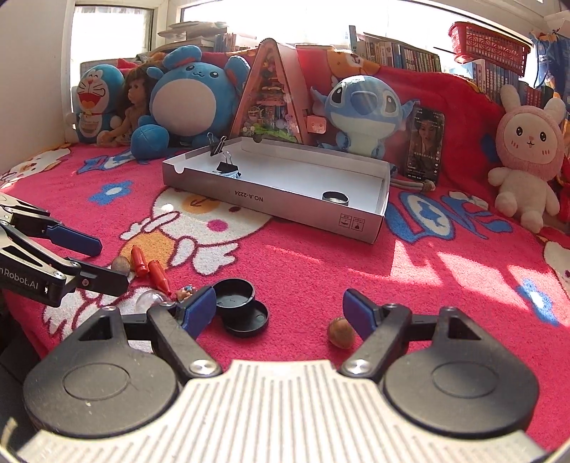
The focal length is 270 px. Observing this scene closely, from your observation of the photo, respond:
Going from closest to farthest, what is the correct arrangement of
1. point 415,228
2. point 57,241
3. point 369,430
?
point 369,430 → point 57,241 → point 415,228

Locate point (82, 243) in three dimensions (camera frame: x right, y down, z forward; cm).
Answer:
(-18.5, 1.5, 19.5)

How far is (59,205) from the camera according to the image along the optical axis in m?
0.290

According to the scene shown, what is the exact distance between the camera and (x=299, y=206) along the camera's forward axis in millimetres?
284

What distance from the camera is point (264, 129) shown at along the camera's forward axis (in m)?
0.512

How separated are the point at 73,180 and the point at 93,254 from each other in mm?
277

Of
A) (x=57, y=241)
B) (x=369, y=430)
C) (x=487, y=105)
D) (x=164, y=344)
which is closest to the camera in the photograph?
(x=369, y=430)

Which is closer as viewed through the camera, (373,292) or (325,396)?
(325,396)

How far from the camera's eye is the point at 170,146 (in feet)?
1.784

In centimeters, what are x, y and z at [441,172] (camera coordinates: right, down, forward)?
(33.2, -11.4, 47.3)

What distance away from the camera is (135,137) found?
433 millimetres

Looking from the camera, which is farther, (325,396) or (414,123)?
(414,123)

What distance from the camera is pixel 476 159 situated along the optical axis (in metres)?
0.441

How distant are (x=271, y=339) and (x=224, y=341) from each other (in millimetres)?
31

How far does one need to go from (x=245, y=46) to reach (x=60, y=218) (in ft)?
2.062

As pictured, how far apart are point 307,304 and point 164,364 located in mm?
153

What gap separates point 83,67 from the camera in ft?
1.799

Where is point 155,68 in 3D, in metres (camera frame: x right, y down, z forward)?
(-0.287, -0.361, 0.473)

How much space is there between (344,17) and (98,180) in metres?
0.790

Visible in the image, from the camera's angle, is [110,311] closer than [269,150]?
Yes

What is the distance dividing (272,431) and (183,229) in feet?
0.832

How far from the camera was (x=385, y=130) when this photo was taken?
43.2 cm

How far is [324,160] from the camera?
18.62 inches
